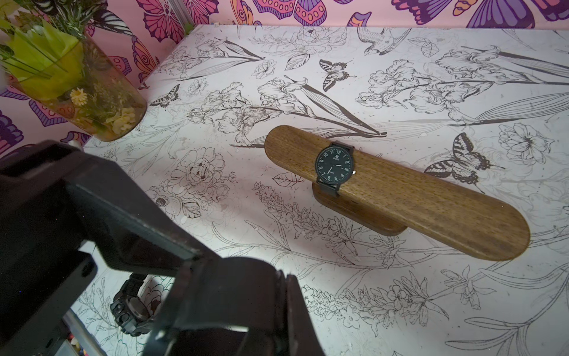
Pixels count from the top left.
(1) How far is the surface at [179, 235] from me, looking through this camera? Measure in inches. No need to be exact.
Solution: It's roughly 4 in from the lens.
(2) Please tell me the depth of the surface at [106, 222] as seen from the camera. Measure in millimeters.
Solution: The camera is 93 mm from the surface at [106, 222].
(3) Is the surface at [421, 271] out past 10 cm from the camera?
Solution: yep
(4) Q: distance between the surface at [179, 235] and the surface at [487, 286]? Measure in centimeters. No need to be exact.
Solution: Around 30 cm.
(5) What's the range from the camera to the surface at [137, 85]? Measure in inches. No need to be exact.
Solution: 25 in or so.
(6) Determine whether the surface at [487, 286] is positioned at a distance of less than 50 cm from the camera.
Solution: yep
